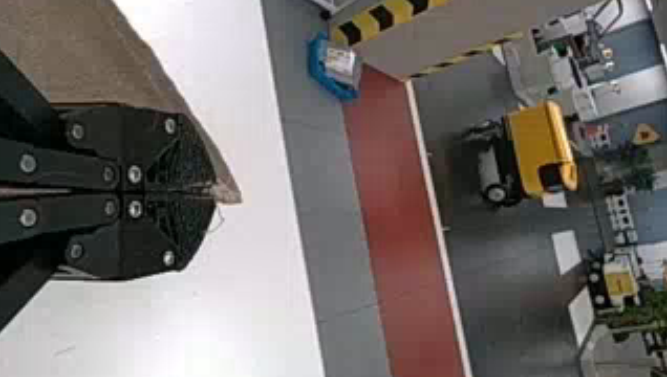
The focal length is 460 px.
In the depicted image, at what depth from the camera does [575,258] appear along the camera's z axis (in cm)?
707.5

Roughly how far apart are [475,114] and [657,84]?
10.450m

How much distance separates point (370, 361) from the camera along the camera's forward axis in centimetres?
197.0

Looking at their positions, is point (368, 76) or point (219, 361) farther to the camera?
point (368, 76)

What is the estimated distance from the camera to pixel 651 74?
37.979 ft

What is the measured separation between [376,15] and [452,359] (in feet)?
6.491

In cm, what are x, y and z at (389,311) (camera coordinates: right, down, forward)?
(27.5, 60.2, 222.1)

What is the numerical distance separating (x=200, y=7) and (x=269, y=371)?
0.406 metres

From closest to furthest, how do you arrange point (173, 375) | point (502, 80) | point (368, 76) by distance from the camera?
point (173, 375), point (368, 76), point (502, 80)

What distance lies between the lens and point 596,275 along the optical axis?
7.584 m

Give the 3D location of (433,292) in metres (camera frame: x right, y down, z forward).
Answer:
(0.592, 0.615, 2.659)

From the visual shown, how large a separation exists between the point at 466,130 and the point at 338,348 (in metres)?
2.714

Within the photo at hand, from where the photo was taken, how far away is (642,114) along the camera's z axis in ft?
38.696

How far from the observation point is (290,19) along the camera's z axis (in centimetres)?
211.8

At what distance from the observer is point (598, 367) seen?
5.668m

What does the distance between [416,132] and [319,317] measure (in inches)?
64.67

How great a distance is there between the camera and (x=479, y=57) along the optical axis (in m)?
5.056

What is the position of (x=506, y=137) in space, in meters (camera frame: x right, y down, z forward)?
(1.515, -0.450, 3.879)

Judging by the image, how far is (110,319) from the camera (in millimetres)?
362

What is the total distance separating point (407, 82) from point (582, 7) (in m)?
1.152

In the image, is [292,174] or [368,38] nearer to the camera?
[292,174]

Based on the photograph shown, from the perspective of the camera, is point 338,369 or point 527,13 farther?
point 527,13

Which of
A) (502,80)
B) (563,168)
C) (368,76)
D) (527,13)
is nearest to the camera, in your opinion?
(527,13)
